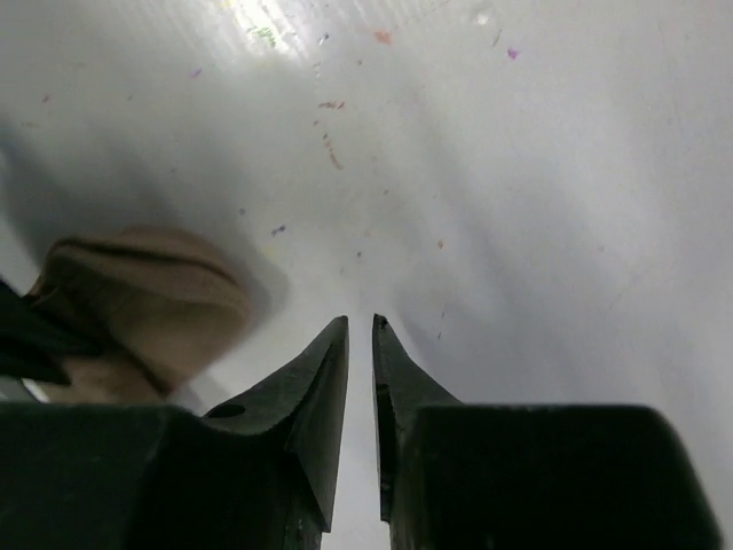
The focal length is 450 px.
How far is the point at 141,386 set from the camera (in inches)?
7.75

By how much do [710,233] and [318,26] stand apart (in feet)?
0.486

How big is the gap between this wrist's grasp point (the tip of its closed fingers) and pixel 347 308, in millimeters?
38

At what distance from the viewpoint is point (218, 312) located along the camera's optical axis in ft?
0.617

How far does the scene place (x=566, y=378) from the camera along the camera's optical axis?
7.18 inches

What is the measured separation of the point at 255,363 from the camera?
20.7 centimetres

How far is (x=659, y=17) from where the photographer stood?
0.130 metres

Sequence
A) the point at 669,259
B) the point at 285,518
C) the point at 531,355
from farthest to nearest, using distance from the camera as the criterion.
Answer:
1. the point at 531,355
2. the point at 669,259
3. the point at 285,518

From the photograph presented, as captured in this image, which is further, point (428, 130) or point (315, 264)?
point (315, 264)

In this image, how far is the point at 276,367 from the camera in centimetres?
20.6

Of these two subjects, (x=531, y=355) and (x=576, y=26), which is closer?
(x=576, y=26)

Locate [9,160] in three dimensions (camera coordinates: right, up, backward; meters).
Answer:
(-0.153, 0.047, -0.186)

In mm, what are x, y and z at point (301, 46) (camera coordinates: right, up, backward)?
(-25, 76, -150)

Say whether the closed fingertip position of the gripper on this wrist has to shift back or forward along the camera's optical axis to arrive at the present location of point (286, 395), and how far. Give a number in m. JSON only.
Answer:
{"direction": "back", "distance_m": 0.065}

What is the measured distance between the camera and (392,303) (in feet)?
0.598

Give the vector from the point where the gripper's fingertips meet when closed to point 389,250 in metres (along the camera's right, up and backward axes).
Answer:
(0.011, 0.027, -0.024)

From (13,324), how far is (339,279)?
11.4cm

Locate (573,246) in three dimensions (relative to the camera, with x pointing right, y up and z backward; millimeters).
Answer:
(71, 9, -161)

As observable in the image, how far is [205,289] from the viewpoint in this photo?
0.183 meters

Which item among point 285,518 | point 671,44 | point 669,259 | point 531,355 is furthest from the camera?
point 531,355

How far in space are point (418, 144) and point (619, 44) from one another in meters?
0.067

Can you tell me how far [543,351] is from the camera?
17.9 centimetres

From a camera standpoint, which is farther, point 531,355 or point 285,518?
point 531,355

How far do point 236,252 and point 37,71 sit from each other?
3.93 inches

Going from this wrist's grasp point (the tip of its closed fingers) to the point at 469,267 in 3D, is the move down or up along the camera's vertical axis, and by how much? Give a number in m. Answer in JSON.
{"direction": "up", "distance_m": 0.020}

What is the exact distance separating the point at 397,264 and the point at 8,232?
0.581 feet

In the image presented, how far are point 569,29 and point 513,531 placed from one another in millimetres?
148
